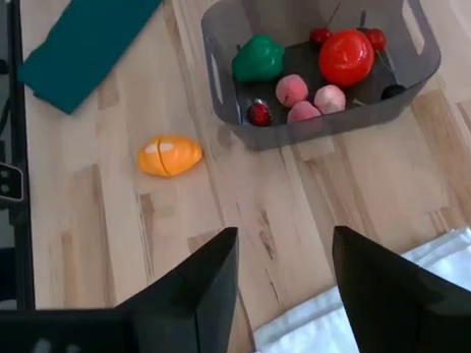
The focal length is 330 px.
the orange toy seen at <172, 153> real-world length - 6.8 cm
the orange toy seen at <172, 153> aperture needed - 4.3 cm
